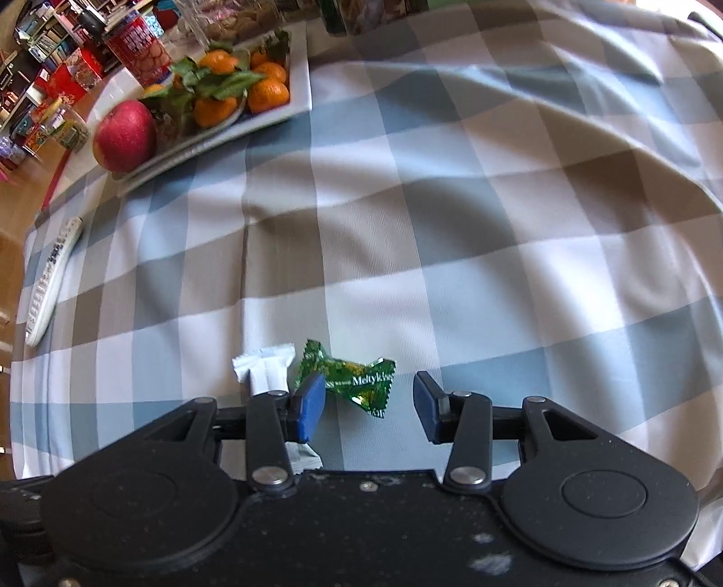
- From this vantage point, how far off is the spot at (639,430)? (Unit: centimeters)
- ~14.5 cm
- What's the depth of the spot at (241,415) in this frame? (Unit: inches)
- ~3.3 in
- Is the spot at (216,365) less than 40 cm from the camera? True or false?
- True
